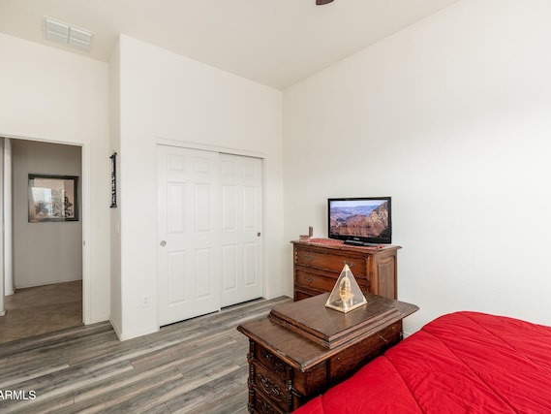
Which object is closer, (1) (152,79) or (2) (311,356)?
(2) (311,356)

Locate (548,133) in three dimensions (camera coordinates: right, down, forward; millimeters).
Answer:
(1963, -530, 2003)

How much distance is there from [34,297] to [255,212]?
3.56 meters

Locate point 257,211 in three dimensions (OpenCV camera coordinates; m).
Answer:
(-0.27, 0.07, 4.06)

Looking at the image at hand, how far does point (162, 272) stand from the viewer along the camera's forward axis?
10.3 feet

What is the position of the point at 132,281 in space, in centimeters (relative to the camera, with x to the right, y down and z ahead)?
(-149, 77, 290)

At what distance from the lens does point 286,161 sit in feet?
13.9

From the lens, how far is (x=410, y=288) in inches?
109

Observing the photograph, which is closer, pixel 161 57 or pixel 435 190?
pixel 435 190

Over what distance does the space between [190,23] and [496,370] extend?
334 cm

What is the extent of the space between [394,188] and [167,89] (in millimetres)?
2721

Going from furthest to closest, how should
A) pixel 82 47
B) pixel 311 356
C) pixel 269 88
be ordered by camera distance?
pixel 269 88 → pixel 82 47 → pixel 311 356

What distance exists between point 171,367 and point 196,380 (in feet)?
0.98

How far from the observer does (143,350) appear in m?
2.62

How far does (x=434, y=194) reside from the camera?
2.59 m

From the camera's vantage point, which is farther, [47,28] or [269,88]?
[269,88]

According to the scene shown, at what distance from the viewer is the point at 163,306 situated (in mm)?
3149

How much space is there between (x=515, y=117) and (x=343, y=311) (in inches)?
80.7

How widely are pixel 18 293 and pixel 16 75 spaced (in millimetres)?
3380

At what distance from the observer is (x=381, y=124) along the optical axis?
299 cm

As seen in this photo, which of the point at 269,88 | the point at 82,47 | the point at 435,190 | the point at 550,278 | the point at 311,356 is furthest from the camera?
the point at 269,88

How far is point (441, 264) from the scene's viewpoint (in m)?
2.55

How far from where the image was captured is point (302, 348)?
1.17 m
